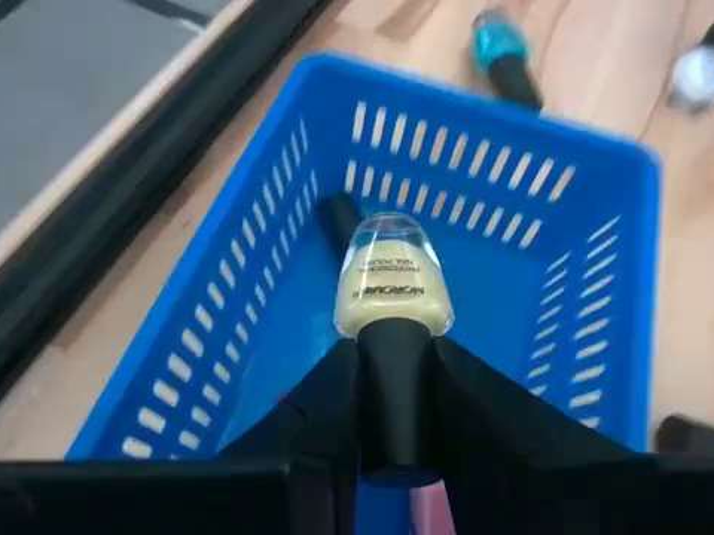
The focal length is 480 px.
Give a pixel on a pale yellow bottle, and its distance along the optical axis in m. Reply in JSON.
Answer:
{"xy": [387, 283], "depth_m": 0.107}

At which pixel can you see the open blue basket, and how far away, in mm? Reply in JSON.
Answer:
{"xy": [588, 314], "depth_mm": 140}

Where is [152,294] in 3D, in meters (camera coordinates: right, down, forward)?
(-0.073, 0.010, 0.171)

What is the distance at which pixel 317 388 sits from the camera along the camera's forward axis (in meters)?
0.078

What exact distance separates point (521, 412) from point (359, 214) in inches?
4.60

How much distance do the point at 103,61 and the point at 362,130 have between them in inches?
64.19

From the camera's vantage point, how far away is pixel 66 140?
1.315 metres

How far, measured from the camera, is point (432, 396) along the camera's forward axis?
0.297 feet

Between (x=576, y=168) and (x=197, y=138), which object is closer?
(x=576, y=168)

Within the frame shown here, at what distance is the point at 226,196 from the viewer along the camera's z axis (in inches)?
4.97

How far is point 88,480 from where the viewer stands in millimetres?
34

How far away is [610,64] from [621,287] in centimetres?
17.2

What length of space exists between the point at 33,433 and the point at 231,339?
70 millimetres

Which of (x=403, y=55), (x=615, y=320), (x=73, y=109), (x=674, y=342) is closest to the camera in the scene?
(x=615, y=320)

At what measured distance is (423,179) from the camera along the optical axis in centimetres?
17.2

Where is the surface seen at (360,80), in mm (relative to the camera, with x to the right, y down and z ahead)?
(1, -59, 152)

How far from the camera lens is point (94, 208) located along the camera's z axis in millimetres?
169

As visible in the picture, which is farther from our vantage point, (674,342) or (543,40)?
(543,40)

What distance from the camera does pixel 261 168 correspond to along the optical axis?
0.136 meters
